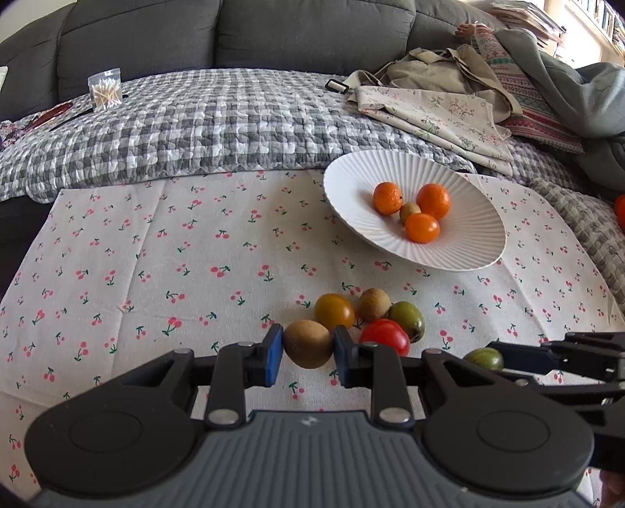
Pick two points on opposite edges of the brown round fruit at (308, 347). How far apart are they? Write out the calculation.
Physical size ≈ 2.5 cm
Endpoints: (308, 319), (308, 369)
Size in the image = 369 - 319 = 50 px
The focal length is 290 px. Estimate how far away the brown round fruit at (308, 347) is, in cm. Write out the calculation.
Depth = focal length × physical size / size in the image = 290 × 2.5 / 50 = 14.5 cm
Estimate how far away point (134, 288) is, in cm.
23.3
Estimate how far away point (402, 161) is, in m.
0.365
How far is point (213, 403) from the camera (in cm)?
6.5
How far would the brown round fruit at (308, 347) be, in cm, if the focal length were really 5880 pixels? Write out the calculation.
Depth = focal length × physical size / size in the image = 5880 × 2.5 / 50 = 294.0 cm
